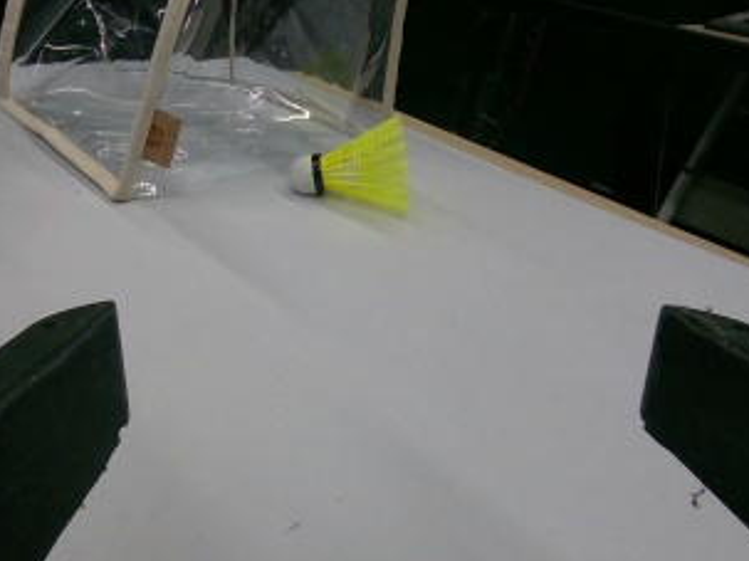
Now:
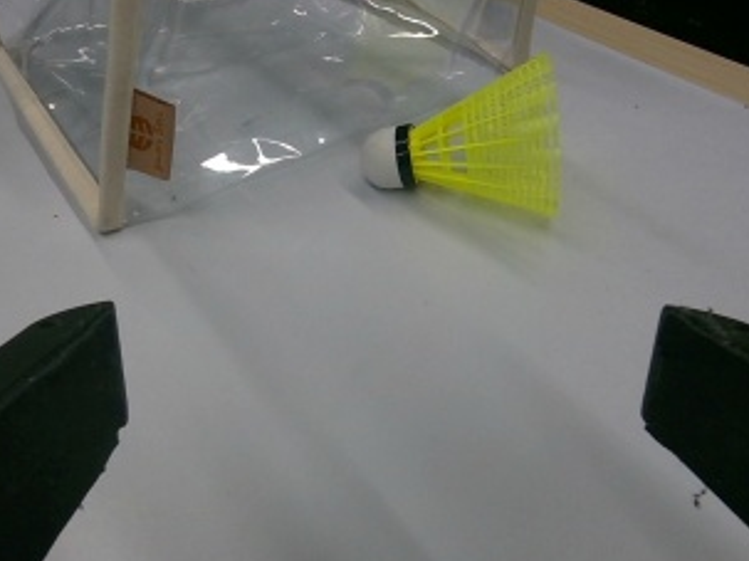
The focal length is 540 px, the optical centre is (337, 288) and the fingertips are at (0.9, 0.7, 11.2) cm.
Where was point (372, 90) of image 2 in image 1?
[288, 145]
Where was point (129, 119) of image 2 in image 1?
[150, 125]
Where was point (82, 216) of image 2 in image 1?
[99, 191]
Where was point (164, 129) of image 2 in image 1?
[171, 134]
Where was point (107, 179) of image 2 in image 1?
[129, 160]
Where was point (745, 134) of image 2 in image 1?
[517, 187]
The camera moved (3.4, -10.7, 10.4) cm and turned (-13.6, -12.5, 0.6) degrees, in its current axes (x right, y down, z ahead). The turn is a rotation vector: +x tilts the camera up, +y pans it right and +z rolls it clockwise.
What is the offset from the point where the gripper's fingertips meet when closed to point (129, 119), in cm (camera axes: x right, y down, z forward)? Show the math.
Match in image 1: (150, 125)
Lens distortion: small
With the camera's turn undone = (150, 125) rotated by (13.6, 12.5, -0.6) degrees = (260, -14)
Parallax in y = -14 - 119 = -133 px
Pixels from centre = -14 - 288 = -302 px
Depth = (focal length × move down - pixels from centre × move ahead) / parallax = (540 × (-10.7) - (-302) × 10.4) / (-133) = (-5778 - (-3140.8)) / (-133) = -2637.2 / (-133) = 19.8 cm
Right of the camera = (x - centre x) × depth / focal length = (129 - 337) × 19.8 / 540 = -7.6 cm
Down from the camera = (y - centre y) × depth / focal length = (119 - 288) × 19.8 / 540 = -6.2 cm
Offset = (right, down, depth) - fingertips = (-7.6, -6.2, 19.8) - (0.9, 0.7, 11.2) = (-8.5, -6.9, 8.6) cm
Would closing now pinch that exact spot? no
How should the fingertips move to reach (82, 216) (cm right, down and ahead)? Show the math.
Match in image 1: (99, 191)
Lens distortion: small
With the camera's turn undone = (99, 191) rotated by (13.6, 12.5, -0.6) degrees = (216, 64)
Parallax in y = 64 - 216 = -152 px
Pixels from centre = 64 - 288 = -224 px
Depth = (focal length × move down - pixels from centre × move ahead) / parallax = (540 × (-10.7) - (-224) × 10.4) / (-152) = (-5778 - (-2329.6)) / (-152) = -3448.4 / (-152) = 22.7 cm
Right of the camera = (x - centre x) × depth / focal length = (82 - 337) × 22.7 / 540 = -10.7 cm
Down from the camera = (y - centre y) × depth / focal length = (216 - 288) × 22.7 / 540 = -3.0 cm
Offset = (right, down, depth) - fingertips = (-10.7, -3.0, 22.7) - (0.9, 0.7, 11.2) = (-11.6, -3.7, 11.5) cm
Would closing now pinch that exact spot? no
